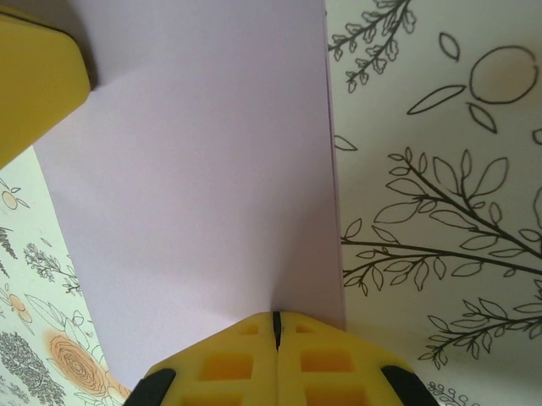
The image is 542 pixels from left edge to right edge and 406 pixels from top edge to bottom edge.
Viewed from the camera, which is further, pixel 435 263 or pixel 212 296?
pixel 212 296

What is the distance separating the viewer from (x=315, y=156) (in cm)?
7.0

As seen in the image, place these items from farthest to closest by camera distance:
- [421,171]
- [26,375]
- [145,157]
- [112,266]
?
[26,375] → [112,266] → [145,157] → [421,171]

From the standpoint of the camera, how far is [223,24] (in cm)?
6.6

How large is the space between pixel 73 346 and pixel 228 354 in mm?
128

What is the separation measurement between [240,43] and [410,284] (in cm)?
6.2

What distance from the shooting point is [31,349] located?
0.18 m

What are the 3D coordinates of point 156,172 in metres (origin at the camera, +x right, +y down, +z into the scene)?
(-0.032, -0.008, 0.090)

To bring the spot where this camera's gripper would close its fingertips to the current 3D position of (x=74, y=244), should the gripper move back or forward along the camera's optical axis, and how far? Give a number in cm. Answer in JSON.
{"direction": "forward", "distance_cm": 2.8}

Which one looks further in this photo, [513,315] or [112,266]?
[112,266]

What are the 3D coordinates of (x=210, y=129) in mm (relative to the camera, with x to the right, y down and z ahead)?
(-15, -17, 77)

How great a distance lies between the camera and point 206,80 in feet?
0.24

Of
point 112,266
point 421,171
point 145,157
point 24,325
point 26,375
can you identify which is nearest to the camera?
point 421,171

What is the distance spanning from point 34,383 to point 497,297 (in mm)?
253

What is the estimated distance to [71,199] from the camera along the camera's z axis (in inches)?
4.36

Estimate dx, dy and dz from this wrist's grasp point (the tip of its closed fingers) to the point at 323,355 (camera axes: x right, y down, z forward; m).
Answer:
(0.009, -0.003, -0.022)

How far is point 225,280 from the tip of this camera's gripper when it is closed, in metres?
0.02

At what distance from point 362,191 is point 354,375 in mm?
35

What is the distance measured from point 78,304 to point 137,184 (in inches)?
3.08

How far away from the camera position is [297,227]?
0.08 metres

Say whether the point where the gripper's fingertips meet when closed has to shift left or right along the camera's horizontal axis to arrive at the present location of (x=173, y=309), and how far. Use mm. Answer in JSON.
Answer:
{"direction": "left", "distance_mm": 35}

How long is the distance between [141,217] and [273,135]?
0.05 metres

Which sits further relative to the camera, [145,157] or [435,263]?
[145,157]

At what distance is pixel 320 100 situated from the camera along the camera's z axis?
0.212ft

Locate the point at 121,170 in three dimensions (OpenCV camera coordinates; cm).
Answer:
(-4.4, -0.9, 9.5)

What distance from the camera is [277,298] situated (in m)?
0.09

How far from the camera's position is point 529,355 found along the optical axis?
0.07 m
